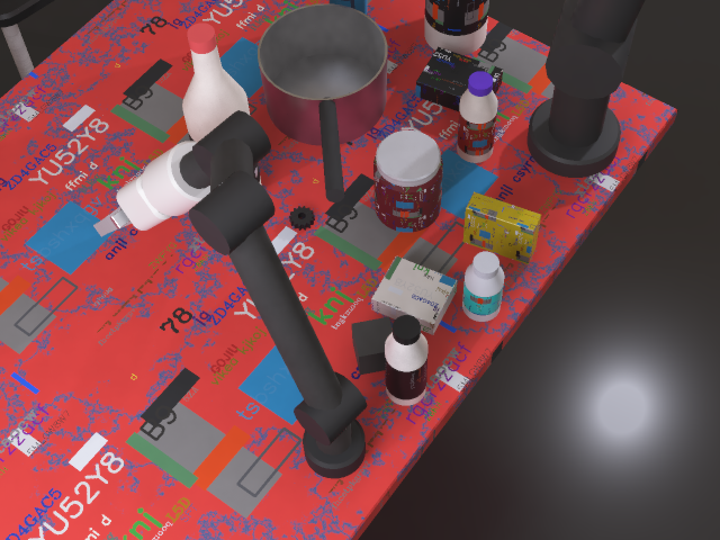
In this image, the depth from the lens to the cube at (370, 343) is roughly 1.4 metres.
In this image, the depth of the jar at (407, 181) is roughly 1.4 metres.
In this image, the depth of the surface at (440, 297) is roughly 1.4 metres.
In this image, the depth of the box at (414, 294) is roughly 1.4 metres.
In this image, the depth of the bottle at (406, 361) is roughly 1.3 metres.
